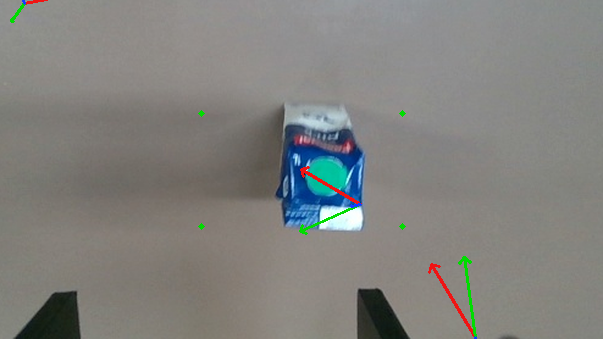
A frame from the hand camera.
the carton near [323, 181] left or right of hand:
right
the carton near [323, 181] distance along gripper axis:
251 mm
